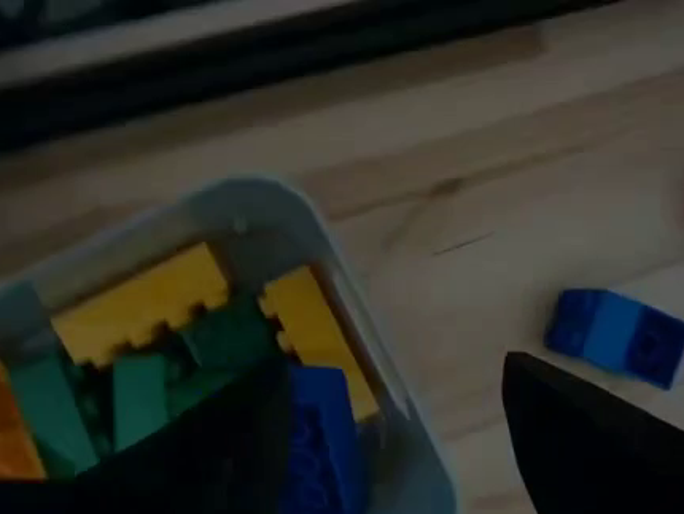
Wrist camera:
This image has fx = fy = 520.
**Question:** which direction does the yellow brick seen at column 293, row 301 need to be dragged to reach the yellow block seen at column 116, row 320, right or left? Answer in JSON.
**Answer:** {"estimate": "left"}

**Question:** Looking at the image, are the gripper's fingertips to the left or to the right of the small blue brick seen at column 611, row 331? Answer in JSON.
**Answer:** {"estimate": "left"}

**Question:** Would a 2 inches advance along the gripper axis move the fingertips beyond the level of the small blue brick seen at column 611, row 331? Answer in JSON.
**Answer:** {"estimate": false}

